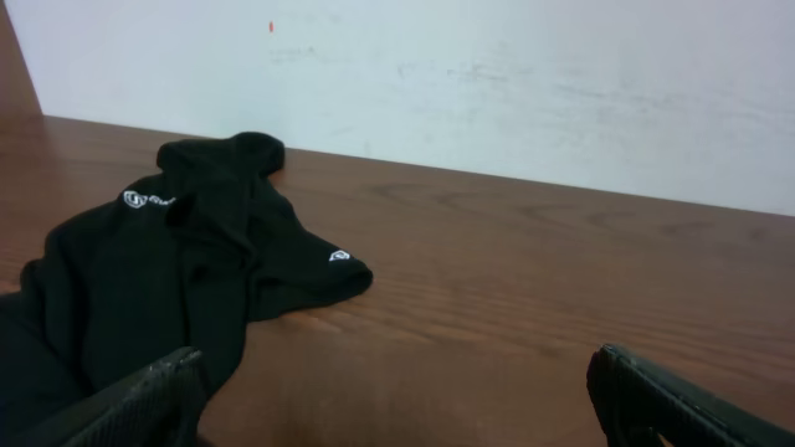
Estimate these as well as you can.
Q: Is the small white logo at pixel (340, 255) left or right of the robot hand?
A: left
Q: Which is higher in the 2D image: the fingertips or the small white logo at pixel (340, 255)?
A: the small white logo at pixel (340, 255)
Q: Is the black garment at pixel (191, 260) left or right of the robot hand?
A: left
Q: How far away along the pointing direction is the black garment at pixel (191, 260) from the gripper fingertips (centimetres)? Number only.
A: 20.0
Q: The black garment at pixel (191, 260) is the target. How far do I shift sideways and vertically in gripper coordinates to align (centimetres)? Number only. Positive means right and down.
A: [-16.4, 9.2]
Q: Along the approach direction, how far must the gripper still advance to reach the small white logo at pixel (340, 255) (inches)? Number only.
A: 10.0
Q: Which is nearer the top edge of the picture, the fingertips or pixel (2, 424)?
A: the fingertips
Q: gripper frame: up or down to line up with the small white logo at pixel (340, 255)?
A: down
